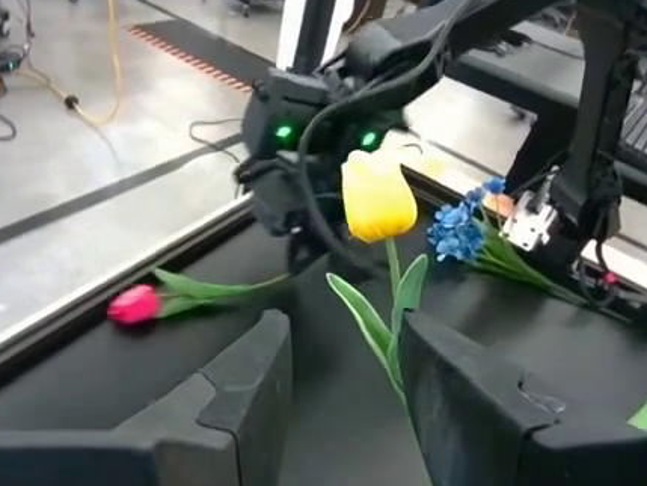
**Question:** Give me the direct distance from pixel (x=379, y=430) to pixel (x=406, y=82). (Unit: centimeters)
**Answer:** 31.3 centimeters

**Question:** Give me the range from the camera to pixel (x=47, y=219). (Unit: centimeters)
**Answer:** 176.6 centimeters

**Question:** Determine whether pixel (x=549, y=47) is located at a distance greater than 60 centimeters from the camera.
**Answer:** yep

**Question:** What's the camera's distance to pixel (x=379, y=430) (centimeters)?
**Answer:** 45.7 centimeters

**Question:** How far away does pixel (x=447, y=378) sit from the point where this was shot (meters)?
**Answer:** 0.080 meters

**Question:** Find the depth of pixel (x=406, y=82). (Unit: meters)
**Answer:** 0.411 meters

